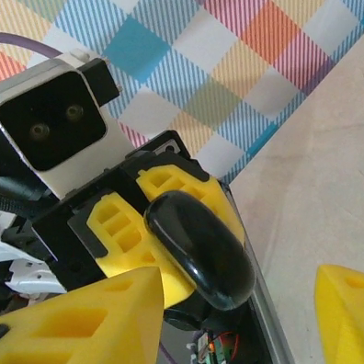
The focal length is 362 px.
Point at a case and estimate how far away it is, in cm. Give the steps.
Pixel: (200, 248)
Endpoints: (162, 196), (245, 299)
Size in the image = sqrt((245 - 162)**2 + (299 - 196)**2) = 132 px
True size ~ 4.5 cm
Distance from the camera = focal length * true size / size in the image = 362 * 4.5 / 132 = 12.3 cm
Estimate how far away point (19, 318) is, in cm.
6.6
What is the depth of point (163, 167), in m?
0.184
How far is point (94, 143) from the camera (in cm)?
18.7
